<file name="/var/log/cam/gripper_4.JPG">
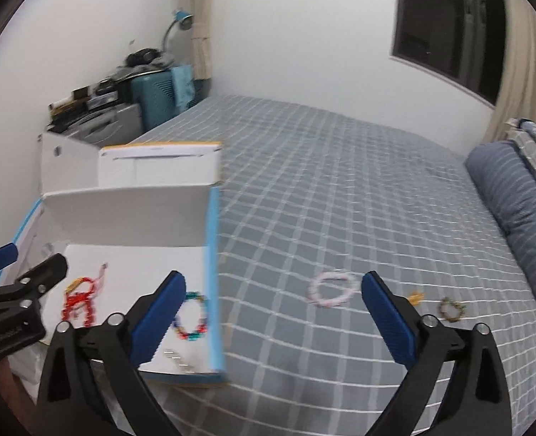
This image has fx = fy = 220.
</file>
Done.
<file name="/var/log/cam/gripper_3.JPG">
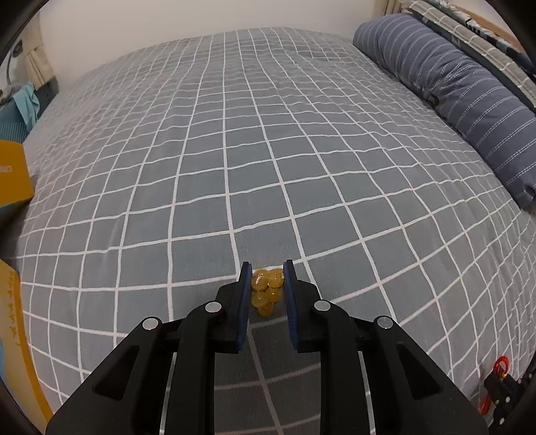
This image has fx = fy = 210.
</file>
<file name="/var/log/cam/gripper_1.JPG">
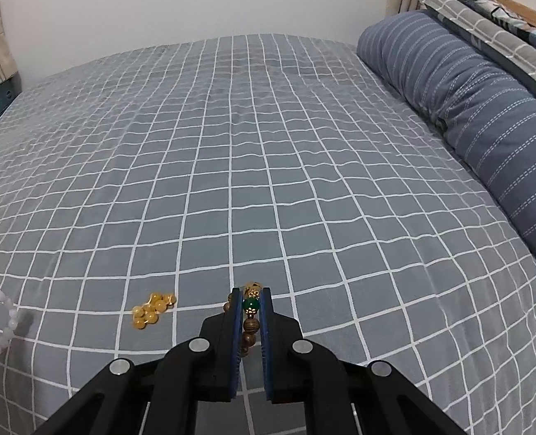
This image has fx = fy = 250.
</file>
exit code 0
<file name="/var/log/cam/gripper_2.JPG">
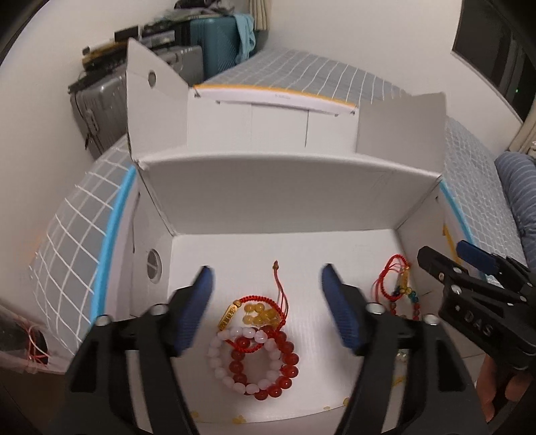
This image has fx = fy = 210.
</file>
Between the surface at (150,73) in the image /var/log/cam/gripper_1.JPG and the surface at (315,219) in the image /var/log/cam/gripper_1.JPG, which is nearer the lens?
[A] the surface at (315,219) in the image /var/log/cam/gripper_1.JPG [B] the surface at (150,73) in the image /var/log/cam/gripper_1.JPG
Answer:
[A] the surface at (315,219) in the image /var/log/cam/gripper_1.JPG
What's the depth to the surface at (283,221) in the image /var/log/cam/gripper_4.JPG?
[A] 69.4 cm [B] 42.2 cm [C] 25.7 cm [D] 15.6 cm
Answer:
[B] 42.2 cm
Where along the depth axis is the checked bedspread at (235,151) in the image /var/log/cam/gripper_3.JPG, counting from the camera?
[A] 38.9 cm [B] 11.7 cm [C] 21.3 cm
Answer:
[C] 21.3 cm
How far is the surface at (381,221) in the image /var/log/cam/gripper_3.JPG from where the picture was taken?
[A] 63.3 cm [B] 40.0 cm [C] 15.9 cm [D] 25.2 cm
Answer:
[C] 15.9 cm
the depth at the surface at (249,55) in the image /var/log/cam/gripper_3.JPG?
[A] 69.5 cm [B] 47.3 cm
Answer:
[B] 47.3 cm
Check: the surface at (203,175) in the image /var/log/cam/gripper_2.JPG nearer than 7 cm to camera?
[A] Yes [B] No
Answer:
[B] No
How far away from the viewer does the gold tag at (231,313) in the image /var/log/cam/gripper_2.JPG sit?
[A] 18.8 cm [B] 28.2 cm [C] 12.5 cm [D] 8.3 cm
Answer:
[A] 18.8 cm
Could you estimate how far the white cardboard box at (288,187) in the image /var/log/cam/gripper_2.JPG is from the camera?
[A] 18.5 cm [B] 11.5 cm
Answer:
[A] 18.5 cm
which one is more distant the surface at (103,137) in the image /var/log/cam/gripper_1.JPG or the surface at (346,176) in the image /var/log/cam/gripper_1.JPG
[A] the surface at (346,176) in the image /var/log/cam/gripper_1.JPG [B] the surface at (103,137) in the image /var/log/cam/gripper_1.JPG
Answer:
[B] the surface at (103,137) in the image /var/log/cam/gripper_1.JPG
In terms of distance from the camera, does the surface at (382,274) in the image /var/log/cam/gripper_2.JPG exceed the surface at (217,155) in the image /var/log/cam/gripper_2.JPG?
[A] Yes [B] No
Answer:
[A] Yes
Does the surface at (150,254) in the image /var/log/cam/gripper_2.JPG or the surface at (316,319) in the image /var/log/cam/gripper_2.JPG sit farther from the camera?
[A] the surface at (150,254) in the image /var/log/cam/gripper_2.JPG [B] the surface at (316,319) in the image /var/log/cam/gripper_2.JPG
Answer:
[B] the surface at (316,319) in the image /var/log/cam/gripper_2.JPG
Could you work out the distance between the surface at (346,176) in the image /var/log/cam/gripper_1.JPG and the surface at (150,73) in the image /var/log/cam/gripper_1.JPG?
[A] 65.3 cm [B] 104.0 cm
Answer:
[A] 65.3 cm
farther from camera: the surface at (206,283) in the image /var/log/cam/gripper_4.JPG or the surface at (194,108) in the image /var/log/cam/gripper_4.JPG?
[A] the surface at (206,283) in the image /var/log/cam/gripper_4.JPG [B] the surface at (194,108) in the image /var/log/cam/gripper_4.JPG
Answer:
[B] the surface at (194,108) in the image /var/log/cam/gripper_4.JPG
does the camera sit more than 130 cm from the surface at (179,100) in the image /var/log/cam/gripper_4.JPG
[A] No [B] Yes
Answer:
[A] No
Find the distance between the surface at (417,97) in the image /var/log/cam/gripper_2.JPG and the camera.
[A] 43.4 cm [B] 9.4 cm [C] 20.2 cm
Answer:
[C] 20.2 cm
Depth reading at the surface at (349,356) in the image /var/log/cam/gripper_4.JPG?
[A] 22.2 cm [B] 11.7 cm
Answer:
[A] 22.2 cm
